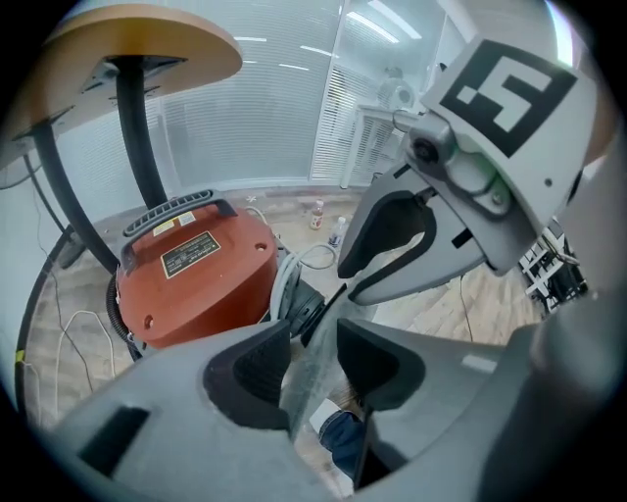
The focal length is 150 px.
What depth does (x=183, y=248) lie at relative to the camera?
12.8cm

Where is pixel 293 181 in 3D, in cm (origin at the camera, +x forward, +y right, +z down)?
(122.7, -17.4, -57.9)

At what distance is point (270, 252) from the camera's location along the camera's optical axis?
0.145 m

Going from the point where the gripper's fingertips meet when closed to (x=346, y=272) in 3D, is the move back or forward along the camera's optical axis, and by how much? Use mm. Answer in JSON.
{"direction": "forward", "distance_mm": 22}

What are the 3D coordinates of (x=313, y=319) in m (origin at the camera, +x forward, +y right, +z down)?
(0.152, 0.001, 0.078)

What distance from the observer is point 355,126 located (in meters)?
1.006

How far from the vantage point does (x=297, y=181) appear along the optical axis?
1242 millimetres

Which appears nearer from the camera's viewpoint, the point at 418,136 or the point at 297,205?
the point at 418,136

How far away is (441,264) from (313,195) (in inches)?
46.99

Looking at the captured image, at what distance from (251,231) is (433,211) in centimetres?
17.1

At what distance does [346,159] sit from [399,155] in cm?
69.8

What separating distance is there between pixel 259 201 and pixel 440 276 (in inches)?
43.11

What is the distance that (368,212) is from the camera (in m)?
0.121

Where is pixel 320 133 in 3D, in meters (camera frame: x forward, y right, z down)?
(0.988, 0.059, -0.893)

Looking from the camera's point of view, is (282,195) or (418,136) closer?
(418,136)

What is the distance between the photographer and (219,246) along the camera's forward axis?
0.137 metres

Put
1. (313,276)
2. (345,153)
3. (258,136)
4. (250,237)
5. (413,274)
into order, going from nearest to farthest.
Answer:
(413,274)
(250,237)
(313,276)
(258,136)
(345,153)

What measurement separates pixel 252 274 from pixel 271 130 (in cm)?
114.8

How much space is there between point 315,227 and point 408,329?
0.705m

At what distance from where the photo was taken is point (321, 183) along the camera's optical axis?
1.347m

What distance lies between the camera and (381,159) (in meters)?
1.335

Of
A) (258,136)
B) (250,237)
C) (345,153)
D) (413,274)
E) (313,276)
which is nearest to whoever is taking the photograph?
(413,274)

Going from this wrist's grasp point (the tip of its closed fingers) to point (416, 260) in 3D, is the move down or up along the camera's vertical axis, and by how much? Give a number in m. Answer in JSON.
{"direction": "up", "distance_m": 0.045}

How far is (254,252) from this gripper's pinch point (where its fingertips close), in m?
0.087

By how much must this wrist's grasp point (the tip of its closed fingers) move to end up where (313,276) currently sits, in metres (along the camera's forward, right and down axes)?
(0.550, -0.009, 0.075)

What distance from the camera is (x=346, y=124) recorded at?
3.212ft

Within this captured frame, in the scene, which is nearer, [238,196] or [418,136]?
[418,136]
